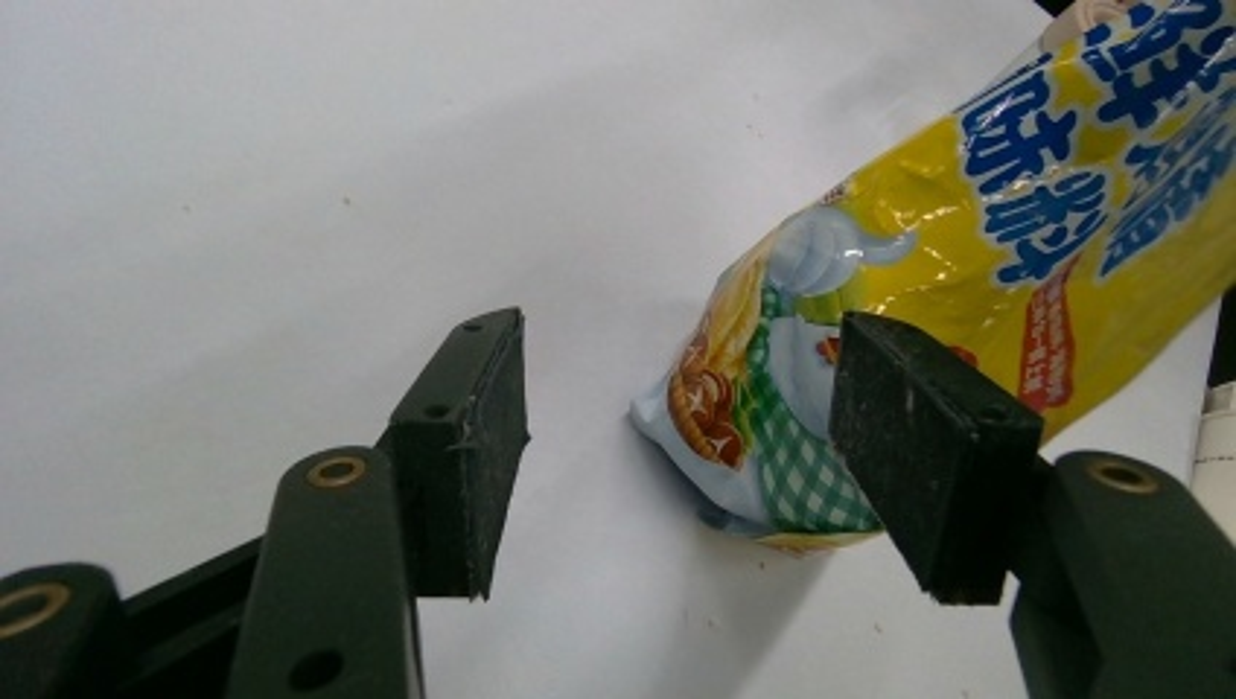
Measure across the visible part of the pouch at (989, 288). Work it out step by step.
True span ≈ 7.0 cm
Endpoints: (888, 153), (1083, 414)
Apparent span = √((1083 - 888)² + (414 - 153)²) = 326 px
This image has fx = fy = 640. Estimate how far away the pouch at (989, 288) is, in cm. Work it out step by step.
Distance = focal length × true span / apparent span = 640 × 7.0 / 326 = 13.7 cm
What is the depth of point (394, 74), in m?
0.23
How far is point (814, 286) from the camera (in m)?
0.15
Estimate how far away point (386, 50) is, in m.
0.24
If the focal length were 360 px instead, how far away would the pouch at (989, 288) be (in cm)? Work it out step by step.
Distance = focal length × true span / apparent span = 360 × 7.0 / 326 = 7.7 cm
